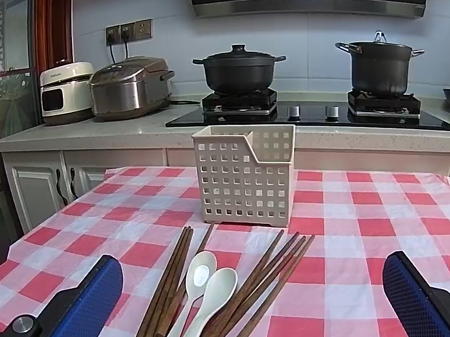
Query: Which side of the image would the white spoon at x=221, y=285 move toward on its way to the black hob at x=298, y=112, the left or the right?
Result: right
Query: is the beige perforated utensil basket at x=244, y=163 too wide for a gripper opening of 6.8 cm? (Y/N)
Result: Y
Query: is the black hob at x=298, y=112 down or up from the beige perforated utensil basket at x=244, y=163 in the photo? one word answer
Result: up
Query: Along the camera's depth axis, is the black hob at x=298, y=112 farther or closer than the white spoon at x=221, y=285?
Result: farther
Query: For reaching the beige perforated utensil basket at x=244, y=163, does the white spoon at x=221, y=285 go up or down in the picture?
Result: up
Query: Depth relative to the camera, the beige perforated utensil basket at x=244, y=163 vs the black hob at x=298, y=112: closer or farther?
Result: closer
